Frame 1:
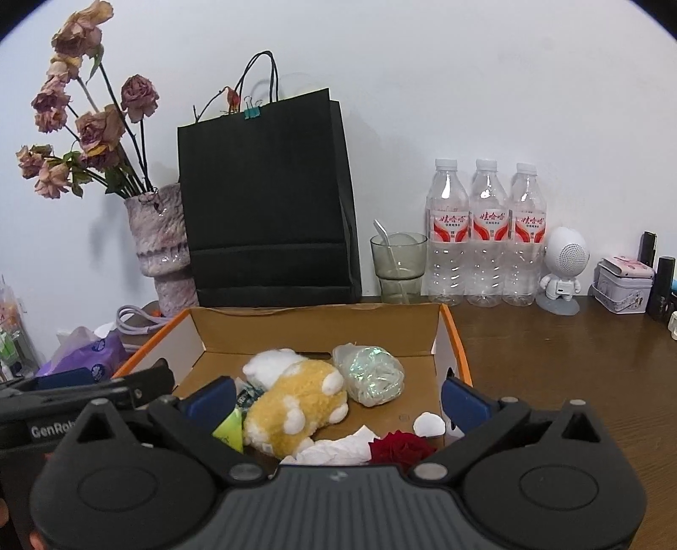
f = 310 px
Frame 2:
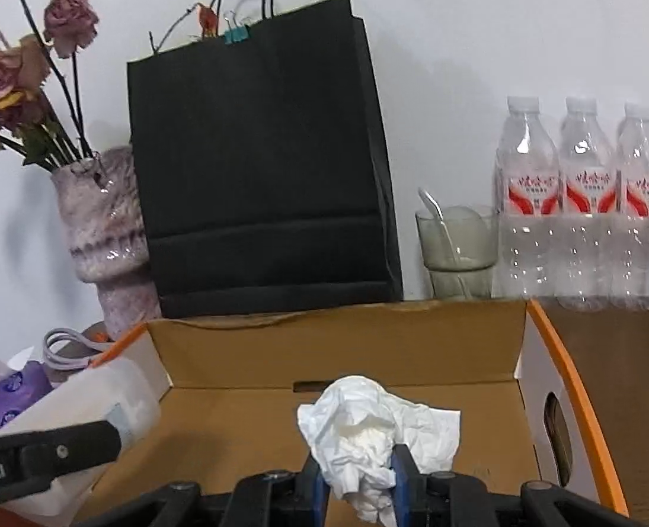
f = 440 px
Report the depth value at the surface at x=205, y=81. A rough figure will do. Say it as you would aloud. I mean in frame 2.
sixteen inches

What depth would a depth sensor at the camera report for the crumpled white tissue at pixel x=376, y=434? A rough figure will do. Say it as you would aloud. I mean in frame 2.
five inches

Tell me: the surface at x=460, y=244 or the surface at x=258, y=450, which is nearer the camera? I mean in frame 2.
the surface at x=258, y=450

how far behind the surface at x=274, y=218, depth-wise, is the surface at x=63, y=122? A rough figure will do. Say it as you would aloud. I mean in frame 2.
three inches

